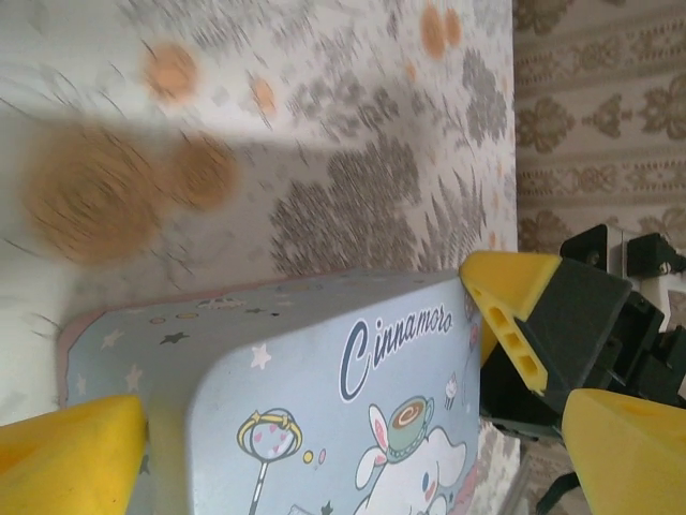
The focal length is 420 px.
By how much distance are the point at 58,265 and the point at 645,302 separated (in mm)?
228

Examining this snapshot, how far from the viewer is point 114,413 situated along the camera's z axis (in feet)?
0.274

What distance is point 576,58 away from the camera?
490mm

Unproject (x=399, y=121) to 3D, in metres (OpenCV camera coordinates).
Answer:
(0.037, -0.095, 0.290)

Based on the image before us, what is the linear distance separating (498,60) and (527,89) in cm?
10.8

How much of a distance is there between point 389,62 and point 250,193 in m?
0.151

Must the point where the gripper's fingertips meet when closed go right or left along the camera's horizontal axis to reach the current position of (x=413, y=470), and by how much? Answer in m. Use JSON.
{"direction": "right", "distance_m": 0.024}

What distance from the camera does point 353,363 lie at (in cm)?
12.5

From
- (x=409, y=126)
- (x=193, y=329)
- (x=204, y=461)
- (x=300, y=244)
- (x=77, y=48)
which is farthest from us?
(x=409, y=126)

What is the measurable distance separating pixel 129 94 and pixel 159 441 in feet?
0.386

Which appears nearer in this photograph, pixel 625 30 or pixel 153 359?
pixel 153 359

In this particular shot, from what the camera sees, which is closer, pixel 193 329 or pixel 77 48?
pixel 193 329

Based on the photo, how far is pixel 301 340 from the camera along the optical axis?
107 millimetres

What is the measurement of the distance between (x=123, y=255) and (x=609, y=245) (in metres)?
0.248

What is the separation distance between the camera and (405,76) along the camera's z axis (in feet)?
0.963

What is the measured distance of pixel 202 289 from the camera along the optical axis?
6.79 inches

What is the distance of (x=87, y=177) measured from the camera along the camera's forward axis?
13.6 cm

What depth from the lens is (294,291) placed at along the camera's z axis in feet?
0.574

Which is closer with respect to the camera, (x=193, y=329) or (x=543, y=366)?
(x=193, y=329)

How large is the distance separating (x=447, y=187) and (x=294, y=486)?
294mm

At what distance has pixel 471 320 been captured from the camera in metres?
0.201

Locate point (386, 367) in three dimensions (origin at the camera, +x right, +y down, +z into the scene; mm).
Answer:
(13, 37, 140)

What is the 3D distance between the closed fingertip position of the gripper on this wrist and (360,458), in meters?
0.047

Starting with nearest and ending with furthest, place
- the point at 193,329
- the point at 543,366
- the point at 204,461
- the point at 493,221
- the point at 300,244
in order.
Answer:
1. the point at 204,461
2. the point at 193,329
3. the point at 543,366
4. the point at 300,244
5. the point at 493,221

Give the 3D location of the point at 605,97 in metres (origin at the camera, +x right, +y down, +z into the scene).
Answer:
(0.301, -0.187, 0.481)

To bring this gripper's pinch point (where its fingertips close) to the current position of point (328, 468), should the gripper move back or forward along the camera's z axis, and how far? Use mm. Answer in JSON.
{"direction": "forward", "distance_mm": 24}

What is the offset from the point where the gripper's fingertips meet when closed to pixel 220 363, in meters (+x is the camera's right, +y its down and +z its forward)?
(-0.028, -0.012, -0.006)
